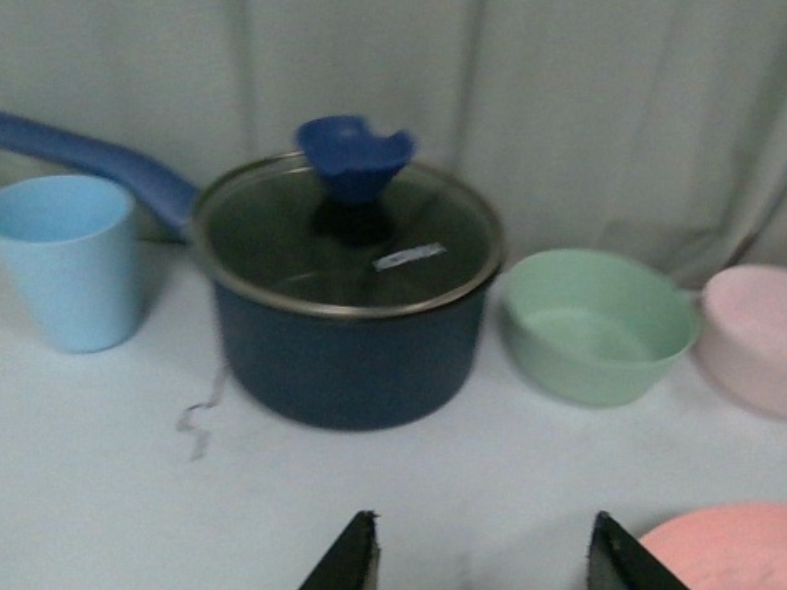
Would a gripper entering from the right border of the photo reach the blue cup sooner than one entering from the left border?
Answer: no
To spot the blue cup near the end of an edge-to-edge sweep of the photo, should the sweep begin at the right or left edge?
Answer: right
